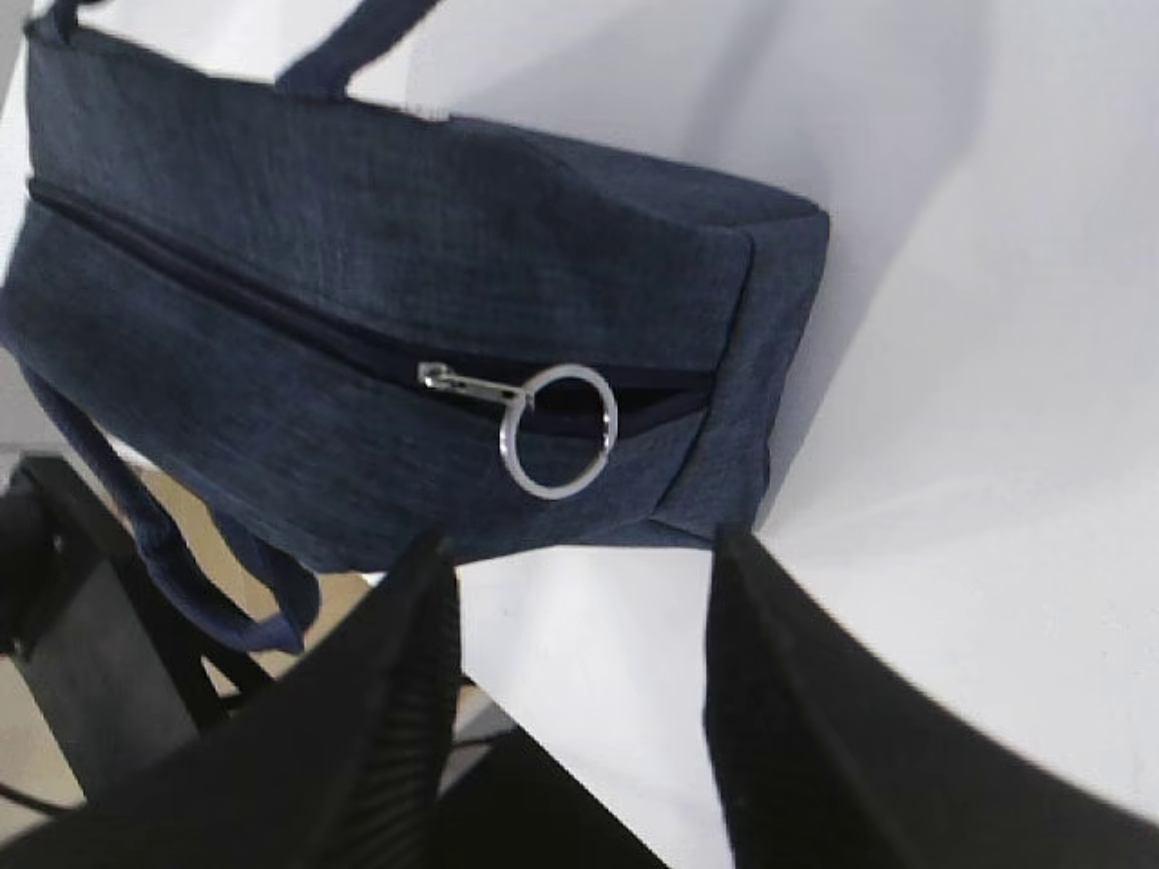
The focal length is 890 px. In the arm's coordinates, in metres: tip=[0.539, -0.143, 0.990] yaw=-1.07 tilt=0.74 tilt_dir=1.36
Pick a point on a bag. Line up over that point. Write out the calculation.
Bag: pixel (375, 324)
Going straight down, the gripper lands at: (933, 490)
Error right in the image ≈ -0.077 m
Error up in the image ≈ 0.044 m
Image right, in the arm's axes = (cos(yaw), sin(yaw)) = (cos(-1.07), sin(-1.07)) = (0.480, -0.877)
Image up, in the arm's axes = (-sin(yaw), cos(yaw)) = (0.877, 0.480)
Move = error right * image right + error up * image up = -0.077 * (0.480, -0.877) + 0.044 * (0.877, 0.480) = (0.002, 0.089) m
New position = tip + move = (0.539, -0.143) + (0.002, 0.089) = (0.541, -0.054) m
Distance to move = sqrt(0.002^2 + 0.089^2) = 0.089 m
Lined up before moving (within 0.02 m)? 0.089 >= 0.02, so no
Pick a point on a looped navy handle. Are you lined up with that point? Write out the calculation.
Looped navy handle: pixel (174, 571)
Going straight down, the gripper lands at: (933, 490)
Error right in the image ≈ -0.230 m
Error up in the image ≈ -0.028 m
Image right, in the arm's axes = (cos(yaw), sin(yaw)) = (cos(-1.07), sin(-1.07)) = (0.480, -0.877)
Image up, in the arm's axes = (-sin(yaw), cos(yaw)) = (0.877, 0.480)
Move = error right * image right + error up * image up = -0.230 * (0.480, -0.877) + (-0.028) * (0.877, 0.480) = (-0.135, 0.188) m
New position = tip + move = (0.539, -0.143) + (-0.135, 0.188) = (0.404, 0.045) m
Distance to move = sqrt((-0.135)^2 + 0.188^2) = 0.231 m
Lined up (within 0.02 m)? 0.231 >= 0.02, so no
